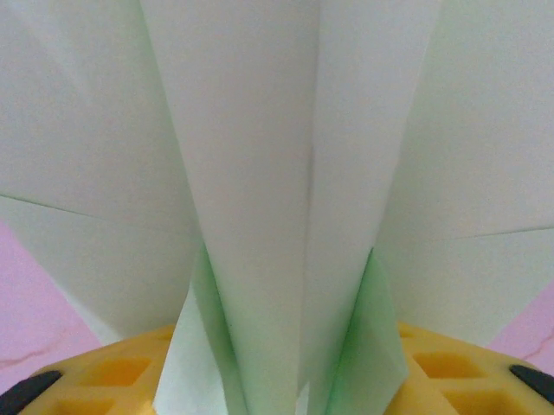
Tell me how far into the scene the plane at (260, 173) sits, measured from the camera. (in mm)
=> 68 mm
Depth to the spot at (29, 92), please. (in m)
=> 0.076 m
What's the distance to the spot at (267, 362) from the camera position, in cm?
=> 8.2 cm
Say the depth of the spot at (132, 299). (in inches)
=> 3.5 in
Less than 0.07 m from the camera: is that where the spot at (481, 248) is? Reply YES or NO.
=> NO
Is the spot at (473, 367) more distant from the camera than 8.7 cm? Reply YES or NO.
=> NO
